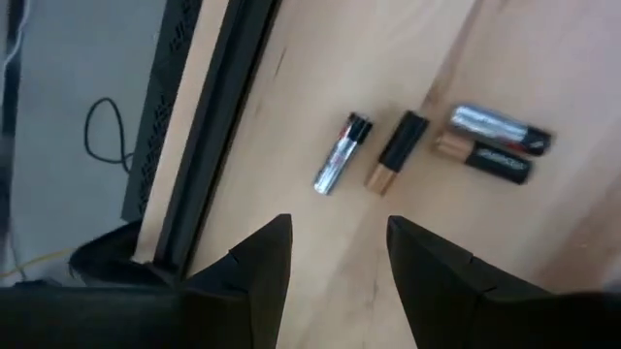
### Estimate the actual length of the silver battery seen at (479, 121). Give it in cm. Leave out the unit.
3.6

